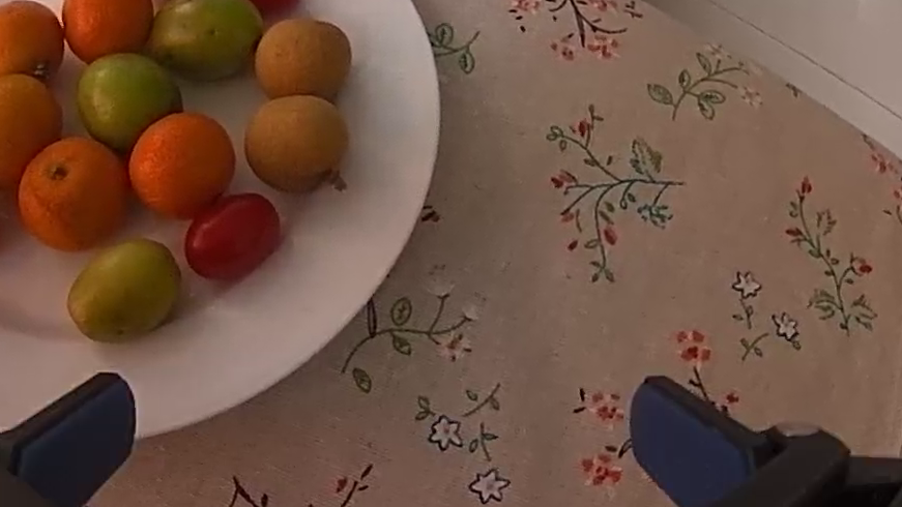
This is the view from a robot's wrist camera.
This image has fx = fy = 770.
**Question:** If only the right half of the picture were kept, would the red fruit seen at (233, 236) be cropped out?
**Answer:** yes

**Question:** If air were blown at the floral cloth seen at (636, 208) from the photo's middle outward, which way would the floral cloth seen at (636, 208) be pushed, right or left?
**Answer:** right

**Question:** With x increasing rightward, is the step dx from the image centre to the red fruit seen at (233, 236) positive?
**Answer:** no

